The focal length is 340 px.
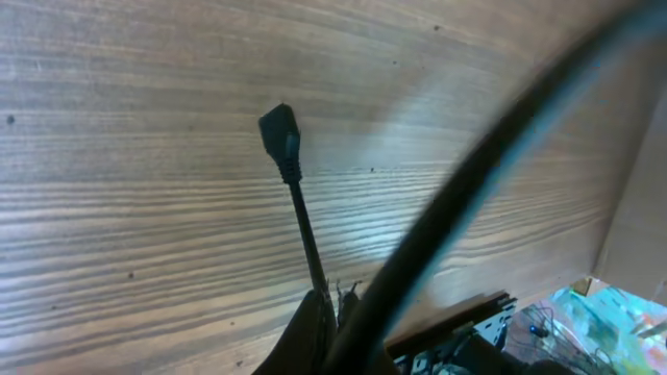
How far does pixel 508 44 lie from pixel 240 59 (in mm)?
296

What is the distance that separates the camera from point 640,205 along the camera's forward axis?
0.716 metres

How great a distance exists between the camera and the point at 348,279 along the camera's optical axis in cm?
33.6

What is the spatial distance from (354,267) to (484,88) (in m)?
0.234

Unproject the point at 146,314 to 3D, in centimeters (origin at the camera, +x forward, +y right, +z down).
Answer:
(23.5, -13.2, 8.8)

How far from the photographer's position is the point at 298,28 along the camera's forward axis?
0.765 feet

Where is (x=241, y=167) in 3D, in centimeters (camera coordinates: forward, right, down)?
(24.1, -6.6, -1.5)

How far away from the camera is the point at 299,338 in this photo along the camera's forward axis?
0.215 feet

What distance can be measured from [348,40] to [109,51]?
15.7 cm

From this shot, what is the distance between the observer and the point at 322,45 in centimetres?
24.6

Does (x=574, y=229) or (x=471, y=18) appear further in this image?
(x=574, y=229)

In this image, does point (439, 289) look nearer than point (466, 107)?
No

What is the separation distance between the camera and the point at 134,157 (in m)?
0.202

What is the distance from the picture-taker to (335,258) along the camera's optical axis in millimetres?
318

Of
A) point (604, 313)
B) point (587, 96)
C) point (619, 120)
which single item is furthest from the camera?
point (604, 313)

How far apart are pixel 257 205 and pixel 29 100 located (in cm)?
14.2

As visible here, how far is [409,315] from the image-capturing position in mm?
413
